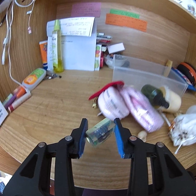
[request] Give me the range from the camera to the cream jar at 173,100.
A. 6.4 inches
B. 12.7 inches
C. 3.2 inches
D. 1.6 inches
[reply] A.
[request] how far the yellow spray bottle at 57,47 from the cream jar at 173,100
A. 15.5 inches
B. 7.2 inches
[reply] A.
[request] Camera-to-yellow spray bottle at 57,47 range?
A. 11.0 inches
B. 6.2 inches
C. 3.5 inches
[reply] A.
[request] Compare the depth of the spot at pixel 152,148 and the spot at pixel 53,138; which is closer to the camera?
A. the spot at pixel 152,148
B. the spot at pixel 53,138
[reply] A.
